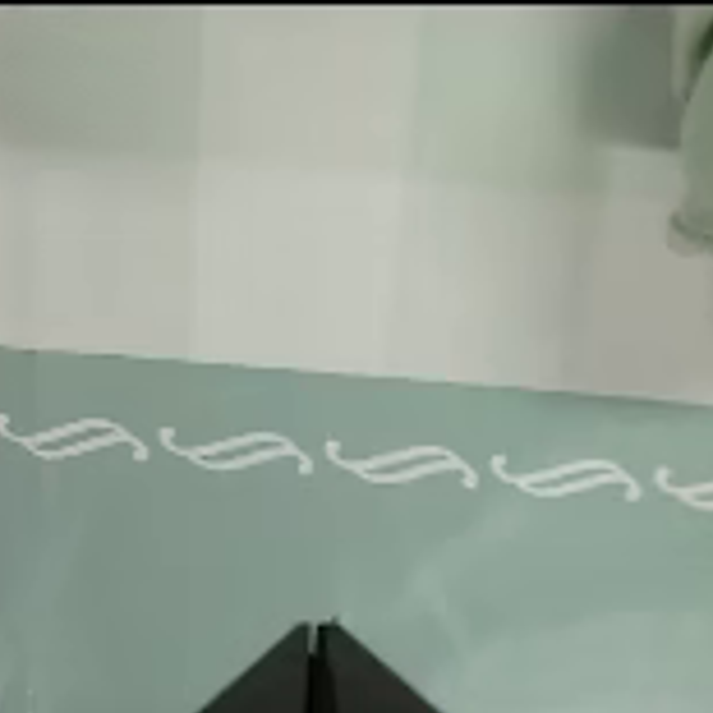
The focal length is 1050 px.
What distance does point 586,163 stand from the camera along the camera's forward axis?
22.8cm

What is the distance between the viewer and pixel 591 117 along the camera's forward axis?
22.8 centimetres

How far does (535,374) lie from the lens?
0.240 m

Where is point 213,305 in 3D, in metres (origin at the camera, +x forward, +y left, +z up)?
(0.234, 0.032, 0.011)

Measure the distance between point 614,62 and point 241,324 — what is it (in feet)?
0.313

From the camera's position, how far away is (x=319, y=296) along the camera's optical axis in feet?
0.764

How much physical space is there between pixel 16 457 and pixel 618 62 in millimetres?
160

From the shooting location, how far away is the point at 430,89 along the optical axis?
0.223 metres

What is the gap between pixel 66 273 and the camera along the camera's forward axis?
9.18 inches

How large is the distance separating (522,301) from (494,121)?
38mm

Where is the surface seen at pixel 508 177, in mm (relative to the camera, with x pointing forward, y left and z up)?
(227, -32, 37)

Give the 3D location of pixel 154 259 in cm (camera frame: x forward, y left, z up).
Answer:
(23.1, 4.4, 2.1)

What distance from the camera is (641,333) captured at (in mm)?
238

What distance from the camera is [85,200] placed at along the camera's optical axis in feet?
0.748

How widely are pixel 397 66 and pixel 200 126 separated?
0.043 meters

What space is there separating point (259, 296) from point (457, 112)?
0.057 m

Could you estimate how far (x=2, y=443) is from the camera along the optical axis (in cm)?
24.3

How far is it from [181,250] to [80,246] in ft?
0.074
